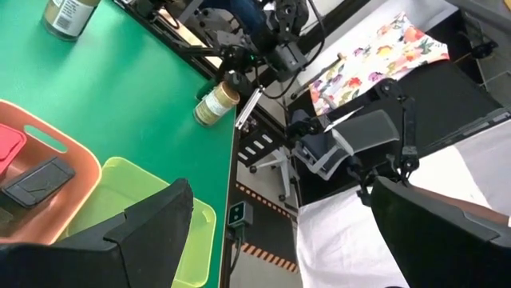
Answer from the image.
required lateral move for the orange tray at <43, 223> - left
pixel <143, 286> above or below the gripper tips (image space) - below
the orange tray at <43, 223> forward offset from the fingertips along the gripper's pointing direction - 0.152 m
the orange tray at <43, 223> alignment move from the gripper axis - 0.261 m left, 0.131 m down
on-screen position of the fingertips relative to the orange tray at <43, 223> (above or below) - above
